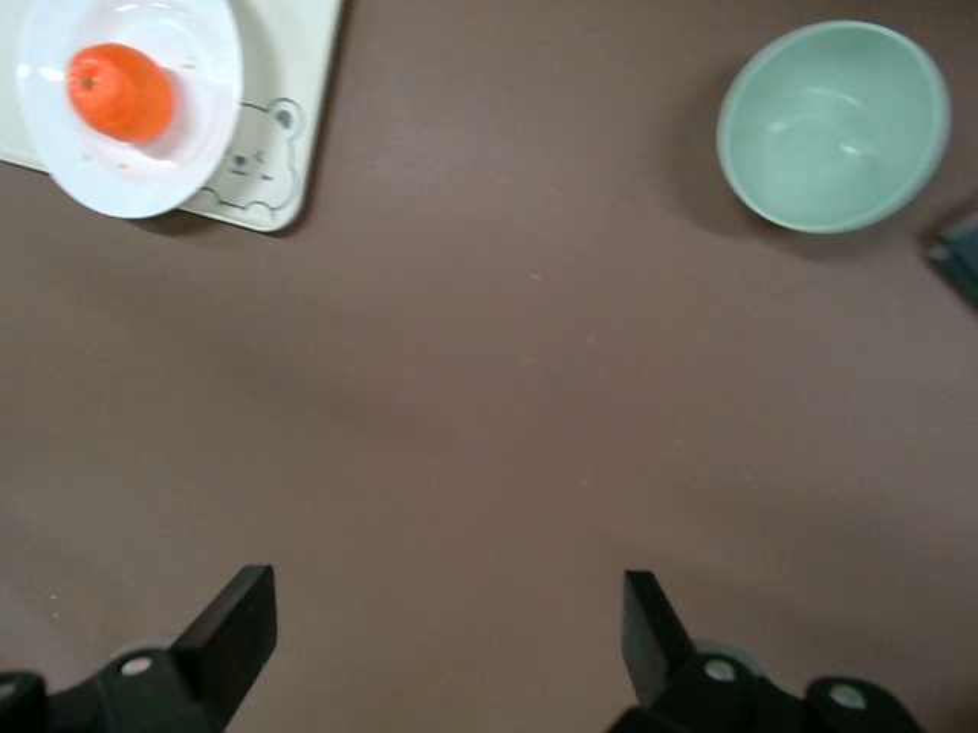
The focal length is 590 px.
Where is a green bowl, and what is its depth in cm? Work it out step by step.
Location: (833, 127)
Endpoints: (759, 52), (908, 201)
Span in the image = sqrt((908 - 759)**2 + (201 - 52)**2) = 211 px
Physical span ~ 12.8 cm
Distance = focal length * physical span / span in the image = 590 * 12.8 / 211 = 35.8 cm
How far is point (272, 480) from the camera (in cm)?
53.7
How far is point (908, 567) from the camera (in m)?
0.413
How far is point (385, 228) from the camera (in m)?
0.485
